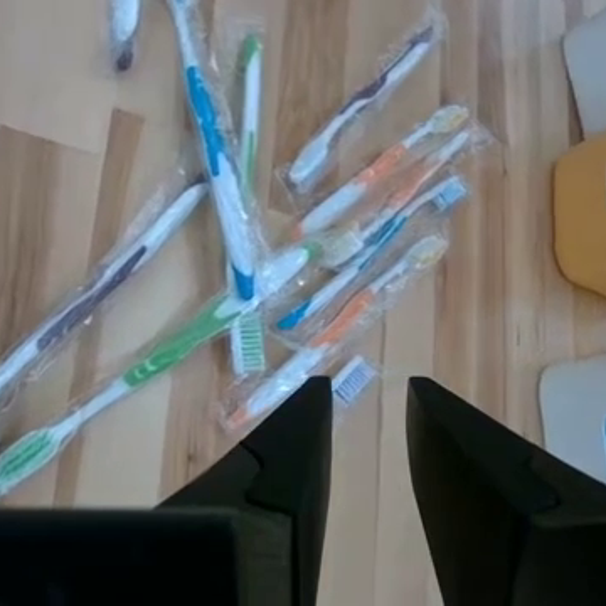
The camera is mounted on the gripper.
Q: To get the white bin at (593, 393) more centred, should the arm rotate the camera a bit left?
A: no
Q: Pulling the white bin at (593, 393) toward the side edge of the photo it's farthest from: right or left?
A: left
